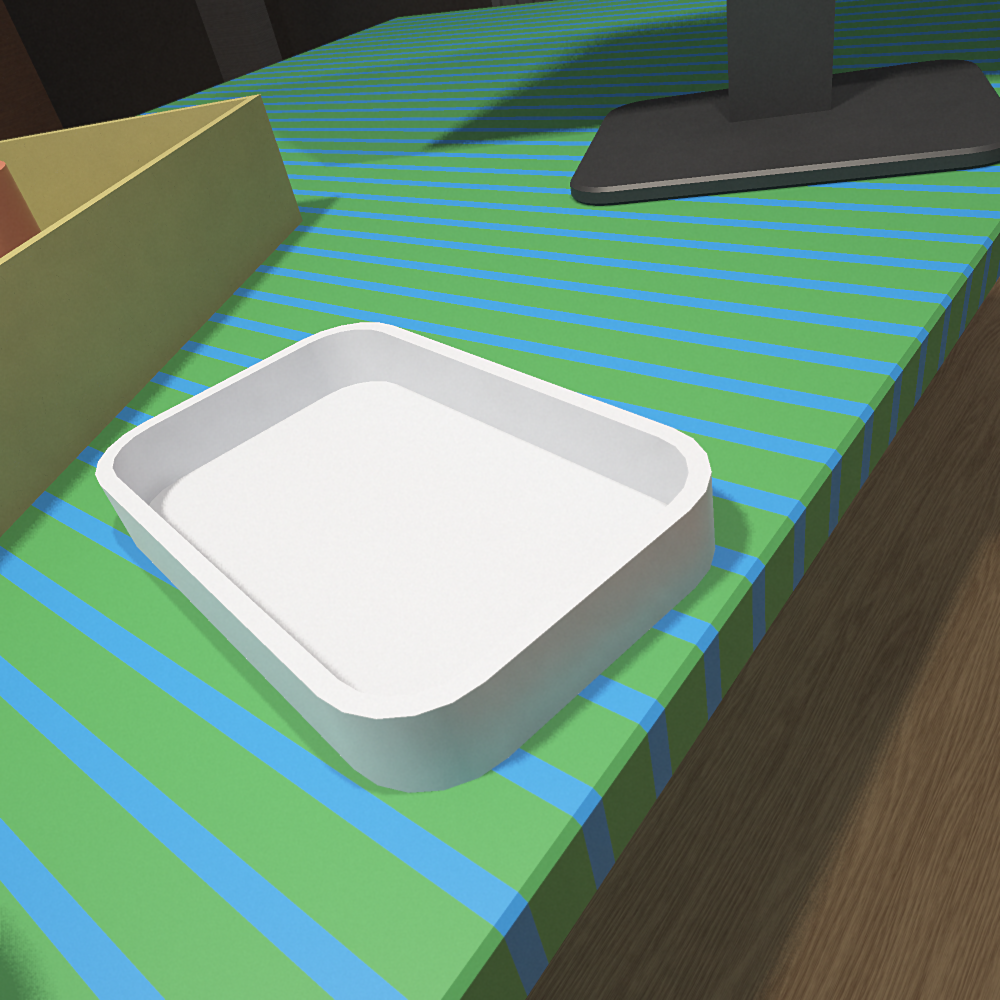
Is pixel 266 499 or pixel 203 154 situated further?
pixel 203 154

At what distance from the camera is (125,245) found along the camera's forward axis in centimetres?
37.3

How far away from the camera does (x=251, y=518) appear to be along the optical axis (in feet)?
0.907

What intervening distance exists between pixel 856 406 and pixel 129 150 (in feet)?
1.516

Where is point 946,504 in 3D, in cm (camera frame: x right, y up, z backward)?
(60.2, -0.6, -114.0)

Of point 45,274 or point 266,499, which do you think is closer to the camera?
point 266,499

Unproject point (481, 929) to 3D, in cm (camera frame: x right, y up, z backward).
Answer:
(-0.3, -8.1, -15.9)

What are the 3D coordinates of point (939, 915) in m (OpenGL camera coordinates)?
(0.385, -0.364, -0.741)

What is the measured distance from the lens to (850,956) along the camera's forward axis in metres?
0.729

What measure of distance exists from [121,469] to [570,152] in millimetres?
375

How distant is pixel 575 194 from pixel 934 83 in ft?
0.708

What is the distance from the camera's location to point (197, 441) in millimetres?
305

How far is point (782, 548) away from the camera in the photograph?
0.230m

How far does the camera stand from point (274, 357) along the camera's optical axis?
1.039ft

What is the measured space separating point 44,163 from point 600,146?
13.75 inches

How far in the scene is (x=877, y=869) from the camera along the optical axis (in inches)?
30.77

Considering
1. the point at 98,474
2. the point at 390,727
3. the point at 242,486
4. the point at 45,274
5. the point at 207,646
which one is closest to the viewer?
the point at 390,727

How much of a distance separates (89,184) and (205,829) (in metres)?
0.486

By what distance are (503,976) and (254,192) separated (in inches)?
17.15

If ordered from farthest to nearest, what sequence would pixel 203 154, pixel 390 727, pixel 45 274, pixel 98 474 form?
pixel 203 154, pixel 45 274, pixel 98 474, pixel 390 727

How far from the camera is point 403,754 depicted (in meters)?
0.177

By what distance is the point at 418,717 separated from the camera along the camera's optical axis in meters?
0.170

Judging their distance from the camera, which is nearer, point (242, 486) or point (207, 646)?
point (207, 646)
